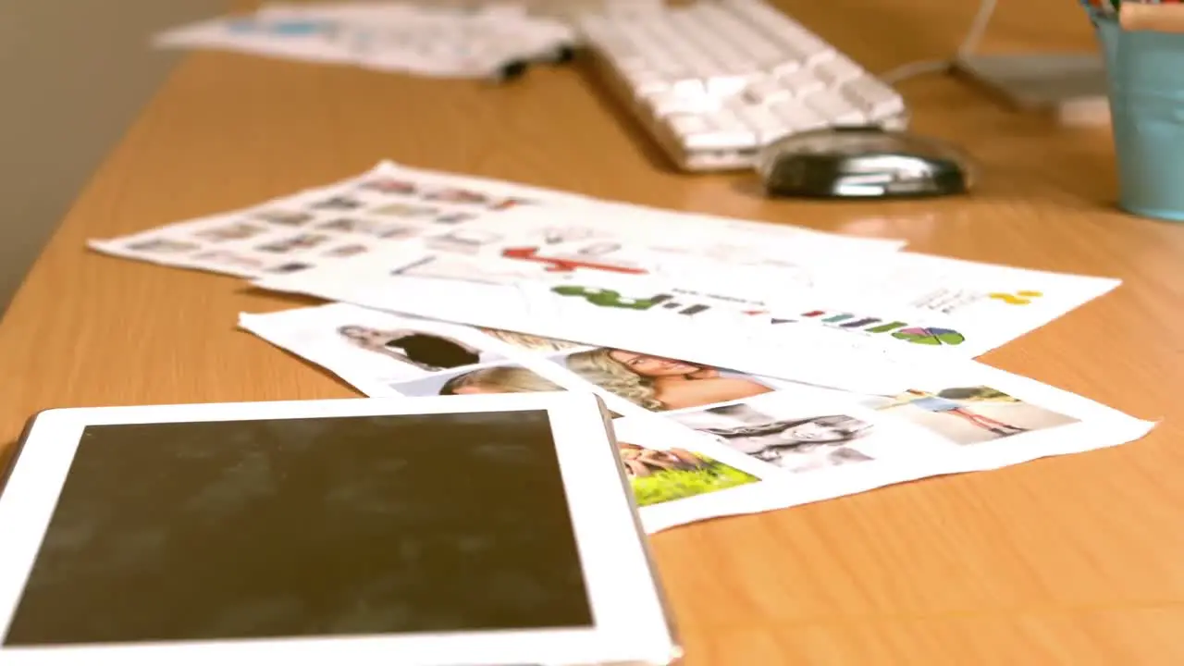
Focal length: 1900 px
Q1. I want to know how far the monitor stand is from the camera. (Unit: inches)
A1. approx. 42.1 inches

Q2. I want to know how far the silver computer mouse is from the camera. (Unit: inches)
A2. approx. 35.3 inches

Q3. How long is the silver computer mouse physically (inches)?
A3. approx. 4.0 inches

